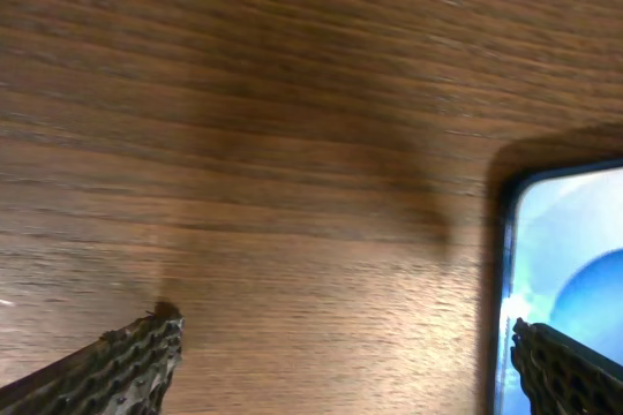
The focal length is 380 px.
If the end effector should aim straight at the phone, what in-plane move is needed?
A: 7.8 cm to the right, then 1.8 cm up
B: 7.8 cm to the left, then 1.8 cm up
A
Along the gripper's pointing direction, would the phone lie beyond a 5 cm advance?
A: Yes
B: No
B
